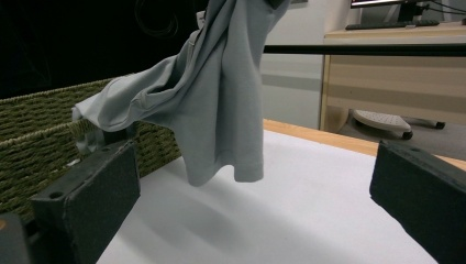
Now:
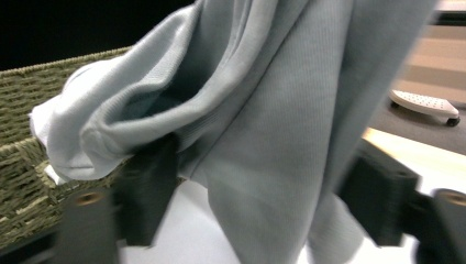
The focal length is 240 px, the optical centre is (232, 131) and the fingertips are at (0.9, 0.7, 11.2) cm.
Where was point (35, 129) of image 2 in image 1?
[81, 113]
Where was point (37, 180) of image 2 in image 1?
[76, 148]
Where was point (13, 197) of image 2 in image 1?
[62, 156]
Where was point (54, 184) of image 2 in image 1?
[84, 153]
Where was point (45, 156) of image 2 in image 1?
[82, 131]
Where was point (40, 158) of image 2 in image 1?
[79, 133]
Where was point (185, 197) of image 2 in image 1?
[168, 172]
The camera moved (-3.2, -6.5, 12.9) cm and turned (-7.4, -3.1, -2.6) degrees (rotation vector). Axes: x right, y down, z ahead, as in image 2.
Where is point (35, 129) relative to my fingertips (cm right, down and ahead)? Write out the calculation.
In image 1: (81, 113)
Lens distortion: small
With the camera's turn undone = (81, 113) rotated by (7.4, 3.1, 2.6) degrees = (97, 76)
Parallax in x = 97 - 35 = 62 px
Pixels from centre = 97 - 232 = -135 px
Depth = (focal length · move right - pixels from centre · move ahead) / parallax = (240 · (-3.2) - (-135) · 12.9) / 62 = (-768 - (-1741.5)) / 62 = 973.5 / 62 = 15.7 cm
Right of the camera = (x - centre x) · depth / focal length = (35 - 232) · 15.7 / 240 = -12.9 cm
Down from the camera = (y - centre y) · depth / focal length = (129 - 131) · 15.7 / 240 = -0.1 cm
Offset = (right, down, depth) - fingertips = (-12.9, -0.1, 15.7) - (0.9, 0.7, 11.2) = (-13.8, -0.8, 4.5) cm
Between the fingers? no
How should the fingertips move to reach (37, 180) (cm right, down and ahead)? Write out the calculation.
In image 1: (76, 148)
Lens distortion: small
With the camera's turn undone = (76, 148) rotated by (7.4, 3.1, 2.6) degrees = (94, 110)
Parallax in y = 110 - 180 = -70 px
Pixels from centre = 110 - 131 = -21 px
Depth = (focal length · move down - pixels from centre · move ahead) / parallax = (240 · (-6.5) - (-21) · 12.9) / (-70) = (-1560 - (-270.9)) / (-70) = -1289.1 / (-70) = 18.4 cm
Right of the camera ≈ -15.1 cm
Down from the camera ≈ 3.8 cm
Offset = (right, down, depth) - fingertips = (-15.1, 3.8, 18.4) - (0.9, 0.7, 11.2) = (-16.0, 3.1, 7.2) cm
Between the fingers? no
